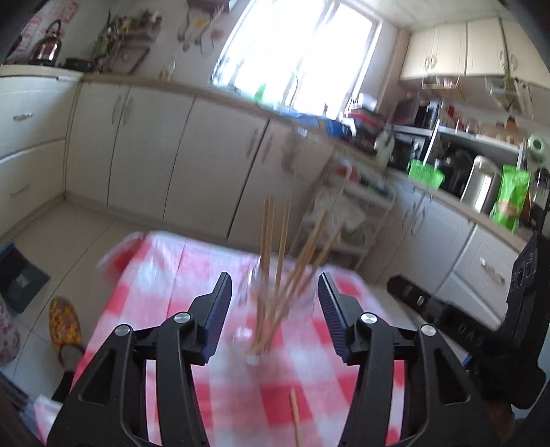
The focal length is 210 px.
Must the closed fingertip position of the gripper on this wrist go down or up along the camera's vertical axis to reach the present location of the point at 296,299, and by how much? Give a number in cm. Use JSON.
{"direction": "down", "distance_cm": 3.8}

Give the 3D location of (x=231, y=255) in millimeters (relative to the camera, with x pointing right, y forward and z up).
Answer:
(-81, 407, -62)

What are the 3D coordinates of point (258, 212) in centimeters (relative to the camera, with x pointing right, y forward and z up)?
(-7.6, 109.6, 5.8)

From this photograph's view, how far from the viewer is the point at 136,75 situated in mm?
990

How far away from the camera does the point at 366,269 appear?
1.092 meters

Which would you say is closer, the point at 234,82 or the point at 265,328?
the point at 265,328

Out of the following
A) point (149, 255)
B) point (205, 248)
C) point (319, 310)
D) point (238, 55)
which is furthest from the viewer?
point (238, 55)

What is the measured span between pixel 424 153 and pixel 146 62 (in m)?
1.978

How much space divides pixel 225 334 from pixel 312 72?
179.2 centimetres

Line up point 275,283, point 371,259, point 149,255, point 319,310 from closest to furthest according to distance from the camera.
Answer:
1. point 275,283
2. point 149,255
3. point 319,310
4. point 371,259

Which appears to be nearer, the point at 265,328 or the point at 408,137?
the point at 265,328

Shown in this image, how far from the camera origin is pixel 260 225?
1.126 meters

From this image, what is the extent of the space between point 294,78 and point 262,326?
5.532 ft

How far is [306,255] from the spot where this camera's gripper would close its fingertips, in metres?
0.103

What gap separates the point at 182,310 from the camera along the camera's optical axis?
0.244 meters

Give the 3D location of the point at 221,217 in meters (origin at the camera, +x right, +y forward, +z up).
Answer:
(-0.269, 1.080, 0.033)

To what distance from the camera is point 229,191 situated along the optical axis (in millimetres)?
1025

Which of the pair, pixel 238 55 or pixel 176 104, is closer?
pixel 176 104

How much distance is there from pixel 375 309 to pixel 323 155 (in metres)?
0.692

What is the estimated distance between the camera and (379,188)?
0.896 m

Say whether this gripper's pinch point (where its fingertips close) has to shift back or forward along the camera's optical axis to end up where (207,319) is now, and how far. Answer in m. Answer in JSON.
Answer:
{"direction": "back", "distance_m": 0.053}

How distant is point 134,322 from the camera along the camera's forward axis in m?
0.189

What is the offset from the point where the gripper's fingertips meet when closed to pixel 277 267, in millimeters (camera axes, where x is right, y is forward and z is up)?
(5, 82, -9)

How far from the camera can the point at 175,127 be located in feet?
2.769

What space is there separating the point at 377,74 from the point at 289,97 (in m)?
0.833

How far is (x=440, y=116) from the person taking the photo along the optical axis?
956 millimetres

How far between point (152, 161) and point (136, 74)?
0.854 meters
